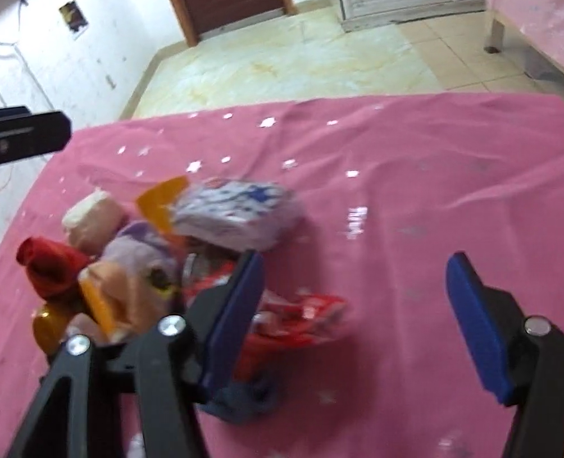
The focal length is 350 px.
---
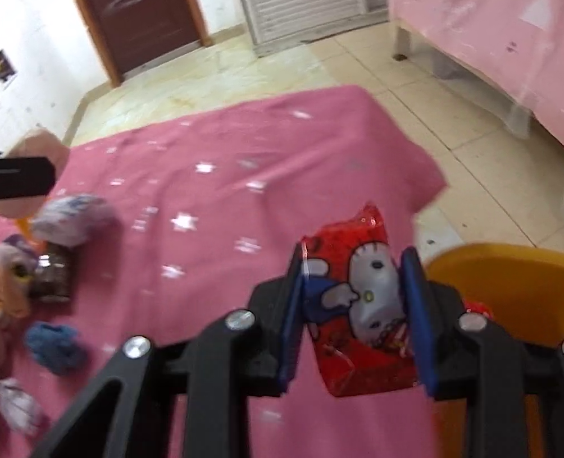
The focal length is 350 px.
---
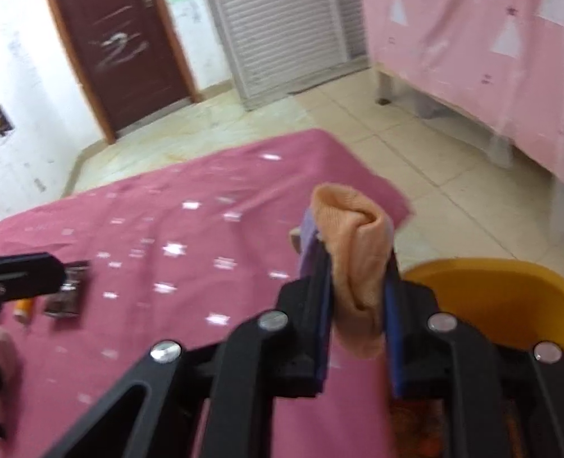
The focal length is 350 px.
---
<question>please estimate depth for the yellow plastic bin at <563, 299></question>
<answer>236 mm</answer>
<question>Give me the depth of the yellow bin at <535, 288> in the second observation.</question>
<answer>263 mm</answer>
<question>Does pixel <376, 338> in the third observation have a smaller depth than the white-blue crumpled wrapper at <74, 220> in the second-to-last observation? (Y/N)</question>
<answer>Y</answer>
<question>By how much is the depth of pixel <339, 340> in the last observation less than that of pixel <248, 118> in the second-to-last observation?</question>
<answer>167 mm</answer>
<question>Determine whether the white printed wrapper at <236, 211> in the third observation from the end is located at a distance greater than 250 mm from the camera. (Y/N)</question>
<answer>N</answer>
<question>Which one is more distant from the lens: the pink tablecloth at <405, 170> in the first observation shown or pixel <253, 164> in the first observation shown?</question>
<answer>Pixel <253, 164> in the first observation shown</answer>
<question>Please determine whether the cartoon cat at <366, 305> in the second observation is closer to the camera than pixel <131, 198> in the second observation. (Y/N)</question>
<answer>Y</answer>
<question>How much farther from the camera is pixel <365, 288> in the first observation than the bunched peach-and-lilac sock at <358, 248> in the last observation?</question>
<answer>72 mm</answer>
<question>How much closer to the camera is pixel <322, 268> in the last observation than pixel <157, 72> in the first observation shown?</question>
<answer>2271 mm</answer>
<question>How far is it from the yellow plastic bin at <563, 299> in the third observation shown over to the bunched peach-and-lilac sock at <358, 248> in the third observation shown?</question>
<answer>272 mm</answer>
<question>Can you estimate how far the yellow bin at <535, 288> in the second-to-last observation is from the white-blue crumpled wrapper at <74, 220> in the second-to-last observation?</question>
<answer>391 mm</answer>
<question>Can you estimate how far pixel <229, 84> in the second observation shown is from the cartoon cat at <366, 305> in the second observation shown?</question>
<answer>2015 mm</answer>
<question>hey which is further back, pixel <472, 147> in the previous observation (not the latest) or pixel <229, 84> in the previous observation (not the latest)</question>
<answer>Pixel <229, 84> in the previous observation (not the latest)</answer>
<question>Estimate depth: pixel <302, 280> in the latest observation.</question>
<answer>103 mm</answer>
